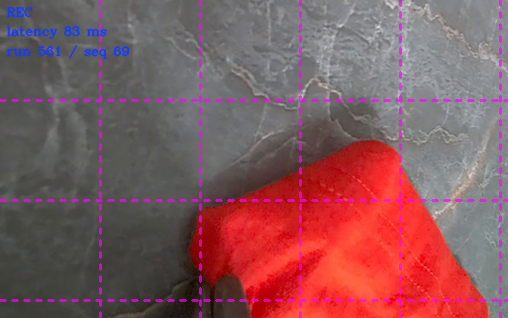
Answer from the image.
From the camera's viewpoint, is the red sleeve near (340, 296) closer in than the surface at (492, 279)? Yep
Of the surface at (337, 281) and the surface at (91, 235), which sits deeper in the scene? The more distant is the surface at (337, 281).
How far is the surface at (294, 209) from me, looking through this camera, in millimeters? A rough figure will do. The surface at (294, 209) sits about 109 mm away.
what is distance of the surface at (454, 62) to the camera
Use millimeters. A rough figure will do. Looks like 153 mm.
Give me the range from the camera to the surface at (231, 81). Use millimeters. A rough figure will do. Estimated at 94 mm.
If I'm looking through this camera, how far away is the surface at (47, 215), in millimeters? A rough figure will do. About 76 mm.
